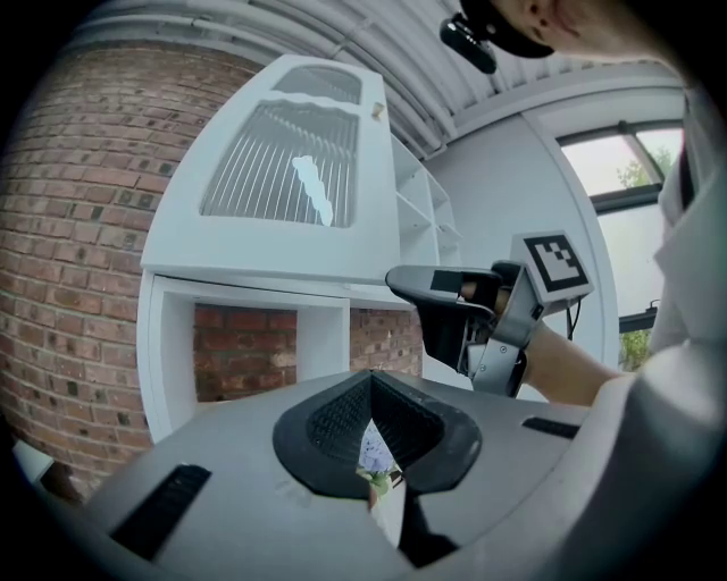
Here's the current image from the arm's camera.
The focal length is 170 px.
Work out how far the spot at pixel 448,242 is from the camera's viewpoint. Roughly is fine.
Approx. 77 cm.
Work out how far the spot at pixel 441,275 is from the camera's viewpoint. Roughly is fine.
Approx. 15 cm.
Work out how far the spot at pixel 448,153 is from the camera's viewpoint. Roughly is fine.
Approx. 120 cm.
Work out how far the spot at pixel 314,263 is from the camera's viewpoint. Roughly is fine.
Approx. 16 cm.
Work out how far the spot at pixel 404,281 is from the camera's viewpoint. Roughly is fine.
Approx. 17 cm.
